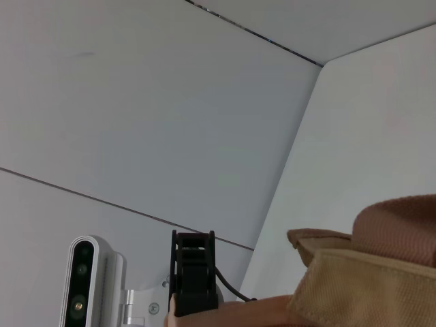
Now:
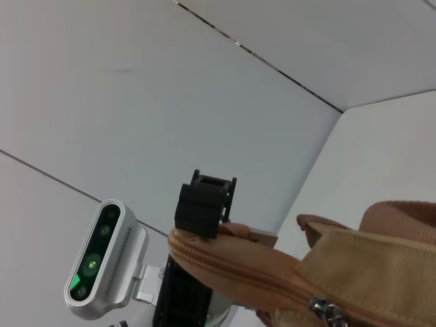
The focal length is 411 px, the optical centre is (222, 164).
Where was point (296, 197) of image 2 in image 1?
[286, 162]
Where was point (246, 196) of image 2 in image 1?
[234, 168]
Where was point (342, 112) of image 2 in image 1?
[322, 65]
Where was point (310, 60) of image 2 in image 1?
[282, 15]
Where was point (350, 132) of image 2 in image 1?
[333, 87]
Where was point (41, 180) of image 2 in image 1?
[16, 182]
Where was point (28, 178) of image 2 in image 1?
[2, 181]
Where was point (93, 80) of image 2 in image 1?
[53, 67]
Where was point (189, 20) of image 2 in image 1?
out of view
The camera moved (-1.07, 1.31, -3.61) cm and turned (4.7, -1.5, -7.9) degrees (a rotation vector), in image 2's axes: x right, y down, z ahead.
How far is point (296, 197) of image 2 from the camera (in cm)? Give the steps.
Same point in image 1: (286, 162)
Lens distortion: small
With the camera's turn undone = (286, 162) rotated by (-4.7, 1.5, 7.9) degrees = (295, 205)
Shift in y = 205 - 197 = 8 px, too small to triangulate
Depth ≈ 84.5 cm
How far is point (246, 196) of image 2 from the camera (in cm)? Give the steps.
Same point in image 1: (234, 168)
Lens distortion: small
With the camera's turn undone = (234, 168) rotated by (-4.7, 1.5, 7.9) degrees = (242, 204)
Shift in y = 204 - 196 = 8 px, too small to triangulate
Depth ≈ 84.2 cm
